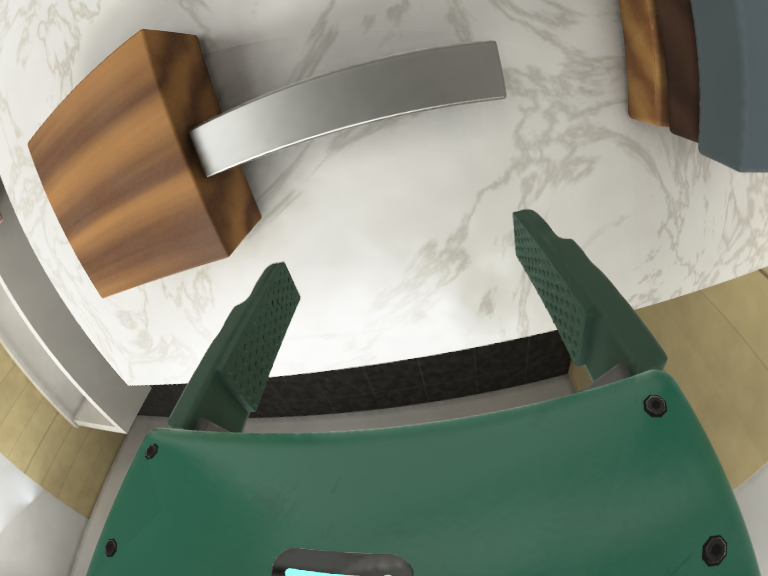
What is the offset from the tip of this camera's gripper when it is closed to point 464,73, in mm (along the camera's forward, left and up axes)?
(-22, -30, 83)

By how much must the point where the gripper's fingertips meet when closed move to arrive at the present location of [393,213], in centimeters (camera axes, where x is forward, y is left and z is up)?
(6.9, 0.0, 3.6)

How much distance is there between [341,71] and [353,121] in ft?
0.082

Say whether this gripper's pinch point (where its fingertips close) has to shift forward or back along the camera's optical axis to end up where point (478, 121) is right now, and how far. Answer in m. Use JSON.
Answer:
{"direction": "forward", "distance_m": 0.032}

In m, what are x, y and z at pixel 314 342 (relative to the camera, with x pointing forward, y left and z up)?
(0.284, 0.062, -0.048)

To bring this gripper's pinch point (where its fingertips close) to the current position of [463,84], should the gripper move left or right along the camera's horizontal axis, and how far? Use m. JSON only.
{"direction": "right", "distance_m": 0.029}

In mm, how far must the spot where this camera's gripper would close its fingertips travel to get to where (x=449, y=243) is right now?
92

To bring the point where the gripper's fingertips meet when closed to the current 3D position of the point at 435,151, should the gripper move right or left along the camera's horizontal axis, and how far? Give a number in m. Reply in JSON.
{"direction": "right", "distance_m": 0.025}

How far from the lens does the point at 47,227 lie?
21.4cm

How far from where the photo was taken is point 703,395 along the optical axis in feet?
1.774

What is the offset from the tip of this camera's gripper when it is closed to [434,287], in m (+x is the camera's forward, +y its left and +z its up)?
(0.102, -0.032, -0.013)

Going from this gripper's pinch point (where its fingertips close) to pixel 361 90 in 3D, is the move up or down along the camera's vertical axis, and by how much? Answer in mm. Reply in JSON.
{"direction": "up", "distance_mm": 76}

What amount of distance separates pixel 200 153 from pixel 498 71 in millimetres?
154

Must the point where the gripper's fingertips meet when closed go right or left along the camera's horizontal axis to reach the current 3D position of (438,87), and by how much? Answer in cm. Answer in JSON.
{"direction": "right", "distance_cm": 1.8}

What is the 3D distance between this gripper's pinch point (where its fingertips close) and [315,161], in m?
0.097

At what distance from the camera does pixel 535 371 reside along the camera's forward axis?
163.5 cm

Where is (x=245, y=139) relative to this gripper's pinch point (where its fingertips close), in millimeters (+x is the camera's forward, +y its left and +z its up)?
(-4, 76, 60)

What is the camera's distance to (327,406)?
6.003ft

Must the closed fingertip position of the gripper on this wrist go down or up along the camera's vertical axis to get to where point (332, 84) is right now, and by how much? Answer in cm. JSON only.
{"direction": "up", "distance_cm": 7.9}

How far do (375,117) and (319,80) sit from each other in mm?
32
